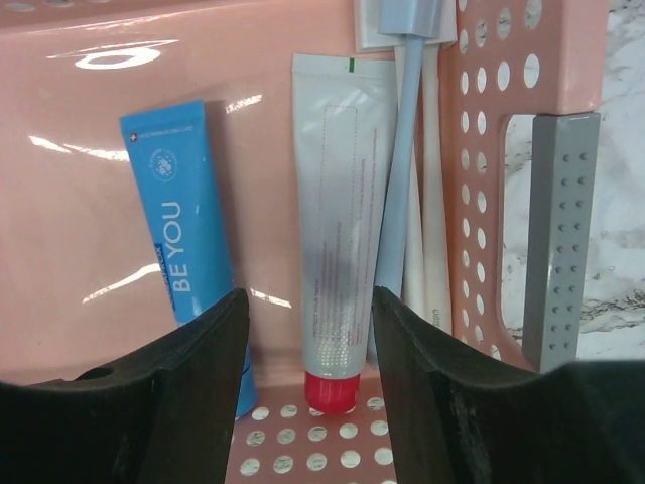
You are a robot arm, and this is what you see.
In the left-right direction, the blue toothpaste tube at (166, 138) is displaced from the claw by 2.4 inches to the left.
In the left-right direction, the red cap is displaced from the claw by 0.3 inches to the right.
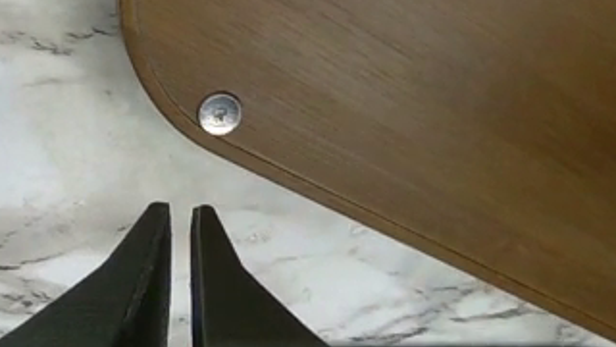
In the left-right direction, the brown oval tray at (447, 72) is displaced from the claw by 2.8 inches to the right.
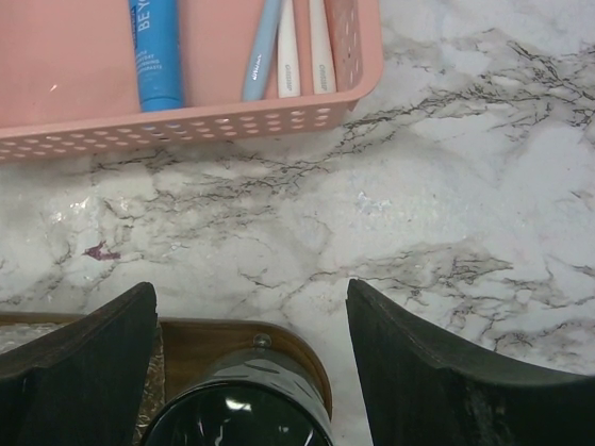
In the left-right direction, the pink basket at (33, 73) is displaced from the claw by 6.6 inches to the left.
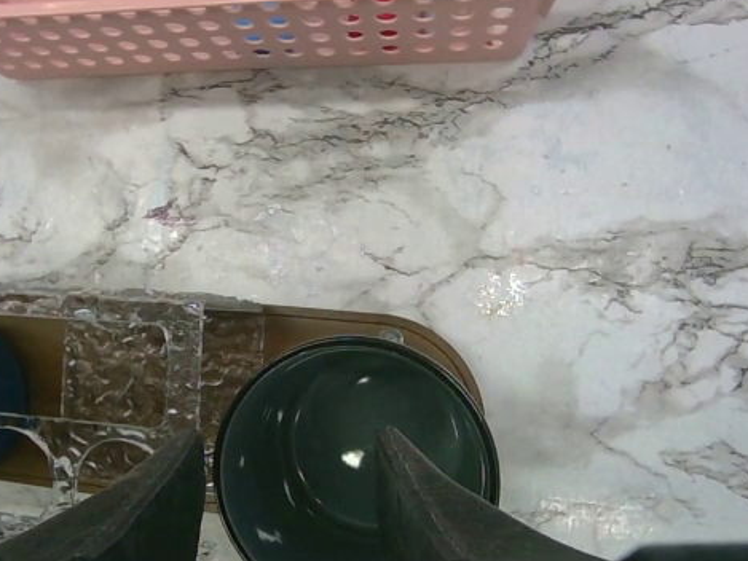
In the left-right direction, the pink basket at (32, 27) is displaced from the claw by 4.3 inches to the left.
